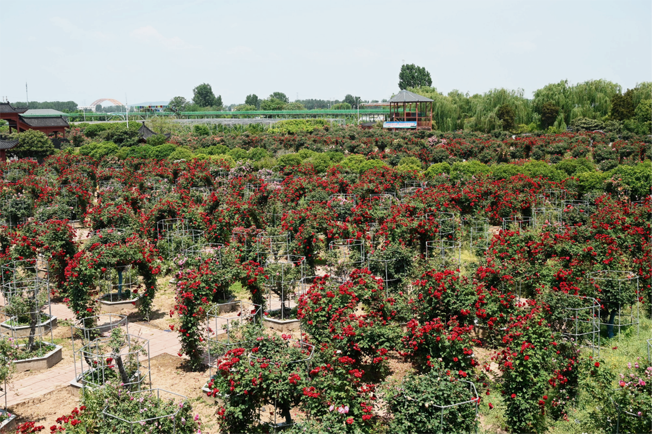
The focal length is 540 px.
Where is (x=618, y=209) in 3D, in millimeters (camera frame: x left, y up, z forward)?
(-9915, 249, 18172)

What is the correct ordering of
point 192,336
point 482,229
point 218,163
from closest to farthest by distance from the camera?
point 192,336
point 482,229
point 218,163

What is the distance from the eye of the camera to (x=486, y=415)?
10031mm

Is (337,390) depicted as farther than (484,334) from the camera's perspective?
No

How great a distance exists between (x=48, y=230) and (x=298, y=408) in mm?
10542

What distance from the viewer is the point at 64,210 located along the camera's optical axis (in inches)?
824

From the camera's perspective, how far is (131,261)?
579 inches

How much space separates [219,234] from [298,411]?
982 centimetres

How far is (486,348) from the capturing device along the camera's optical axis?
12.7 m

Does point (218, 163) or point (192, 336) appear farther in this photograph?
point (218, 163)

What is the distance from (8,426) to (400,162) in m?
28.3

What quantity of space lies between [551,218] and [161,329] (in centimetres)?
1551

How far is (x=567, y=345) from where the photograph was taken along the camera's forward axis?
10.6 meters

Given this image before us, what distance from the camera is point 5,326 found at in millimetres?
14094

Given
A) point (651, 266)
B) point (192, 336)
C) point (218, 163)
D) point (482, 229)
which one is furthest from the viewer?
point (218, 163)

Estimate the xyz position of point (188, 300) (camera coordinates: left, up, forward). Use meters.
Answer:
(3.02, -1.84, 11.80)

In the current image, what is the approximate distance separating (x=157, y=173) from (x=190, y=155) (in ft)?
29.8

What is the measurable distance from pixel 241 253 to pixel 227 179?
1262 centimetres

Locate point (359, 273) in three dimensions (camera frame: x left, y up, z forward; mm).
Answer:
(-766, -1278, 12180)

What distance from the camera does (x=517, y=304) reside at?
12211 millimetres

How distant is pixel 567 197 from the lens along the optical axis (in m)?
25.0

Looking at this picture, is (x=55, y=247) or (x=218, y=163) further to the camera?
(x=218, y=163)

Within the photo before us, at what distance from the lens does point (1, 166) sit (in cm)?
3403
